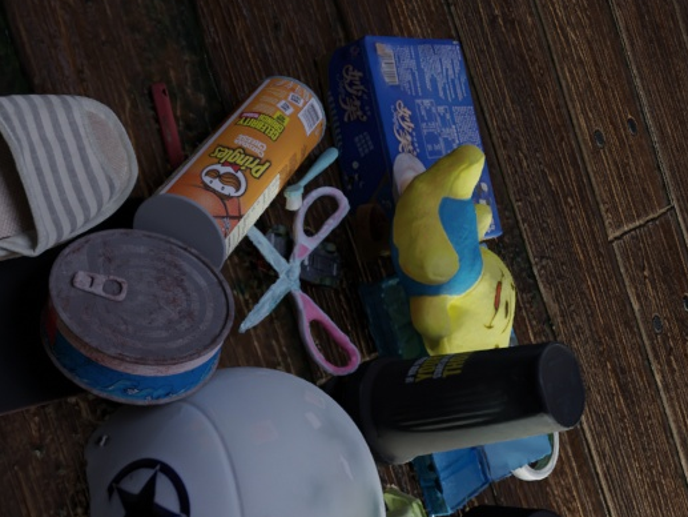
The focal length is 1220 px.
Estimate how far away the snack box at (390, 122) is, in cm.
119.3
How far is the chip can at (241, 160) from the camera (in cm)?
98.0
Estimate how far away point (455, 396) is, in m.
0.983
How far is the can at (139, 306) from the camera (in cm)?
85.8
